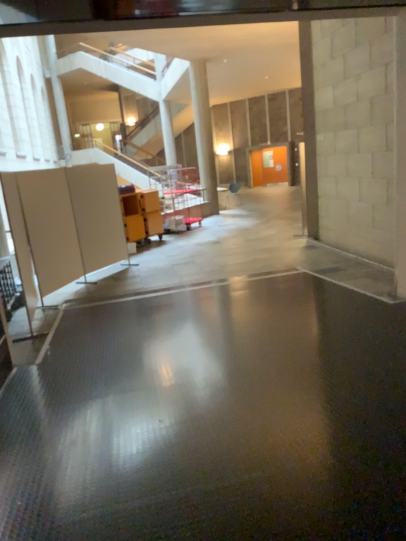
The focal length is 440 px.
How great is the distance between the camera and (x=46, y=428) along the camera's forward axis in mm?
2850

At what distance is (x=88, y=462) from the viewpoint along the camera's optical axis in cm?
244

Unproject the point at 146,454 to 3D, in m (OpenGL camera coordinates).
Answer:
(-0.32, -1.02, -2.44)

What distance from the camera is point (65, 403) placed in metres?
3.17

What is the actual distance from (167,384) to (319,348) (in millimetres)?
1270

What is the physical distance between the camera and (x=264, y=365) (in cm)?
341

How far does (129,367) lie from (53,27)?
2.88m

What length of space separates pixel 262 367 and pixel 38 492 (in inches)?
69.1

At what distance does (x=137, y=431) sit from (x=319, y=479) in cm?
113

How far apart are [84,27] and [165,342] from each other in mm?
2808

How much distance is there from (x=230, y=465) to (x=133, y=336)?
2393mm

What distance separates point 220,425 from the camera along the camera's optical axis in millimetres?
2646

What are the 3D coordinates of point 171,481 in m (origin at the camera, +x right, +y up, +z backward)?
(-0.16, -1.05, -2.18)

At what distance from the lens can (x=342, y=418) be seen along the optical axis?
101 inches

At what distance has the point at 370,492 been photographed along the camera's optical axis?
6.40 feet

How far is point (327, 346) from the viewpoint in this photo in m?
3.60

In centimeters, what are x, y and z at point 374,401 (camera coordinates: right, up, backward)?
(103, -80, -269)

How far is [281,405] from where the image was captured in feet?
9.16
